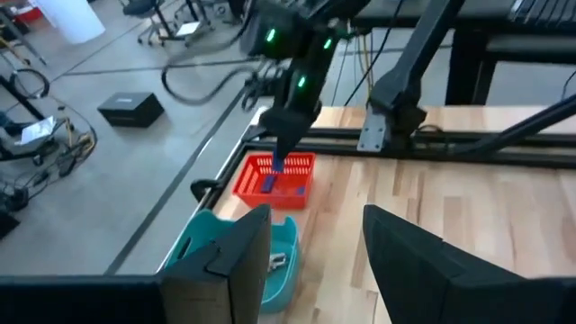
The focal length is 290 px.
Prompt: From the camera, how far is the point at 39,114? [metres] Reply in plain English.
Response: It's about 3.06 m away.

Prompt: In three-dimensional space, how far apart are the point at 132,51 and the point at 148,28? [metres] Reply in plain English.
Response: It comes to 0.40 m.

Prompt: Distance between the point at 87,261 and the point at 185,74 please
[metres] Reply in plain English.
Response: It comes to 2.20 m.

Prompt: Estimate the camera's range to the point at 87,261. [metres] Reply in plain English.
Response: That's 1.73 m.

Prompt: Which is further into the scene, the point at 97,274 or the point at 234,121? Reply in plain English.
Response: The more distant is the point at 234,121.

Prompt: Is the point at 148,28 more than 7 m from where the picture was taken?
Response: no

